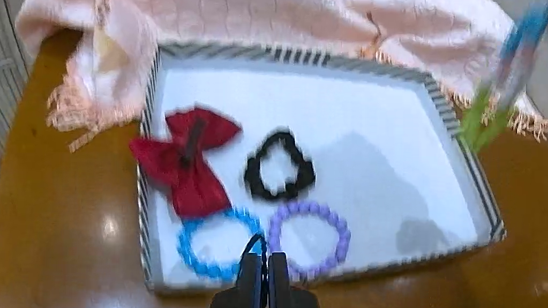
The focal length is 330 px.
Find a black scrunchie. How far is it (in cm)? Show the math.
Position in the image: (306, 177)
Endpoints: (259, 147), (295, 199)
Apparent size = √((295 − 259)² + (199 − 147)²) = 63 px
Actual size ≈ 5.4 cm
Depth = focal length × actual size / apparent size = 330 × 5.4 / 63 = 28.3 cm
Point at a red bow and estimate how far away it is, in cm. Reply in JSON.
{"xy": [178, 165], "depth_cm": 22.9}
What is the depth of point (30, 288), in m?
0.190
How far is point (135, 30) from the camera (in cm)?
28.1
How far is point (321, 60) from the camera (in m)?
0.337
